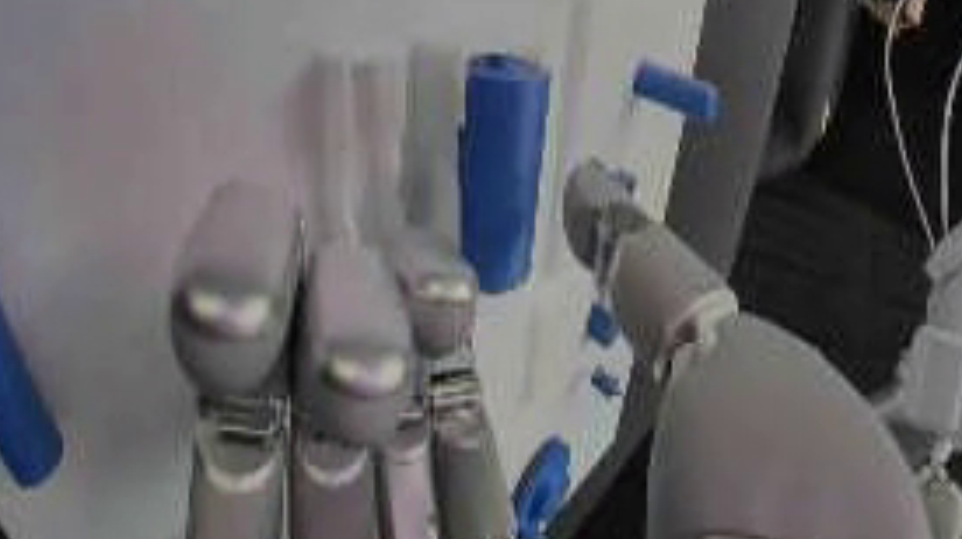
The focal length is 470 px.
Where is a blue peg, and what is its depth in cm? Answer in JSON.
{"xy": [501, 169], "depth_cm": 13.5}
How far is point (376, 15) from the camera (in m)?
0.113
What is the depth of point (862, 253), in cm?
205.4
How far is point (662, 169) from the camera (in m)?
0.309
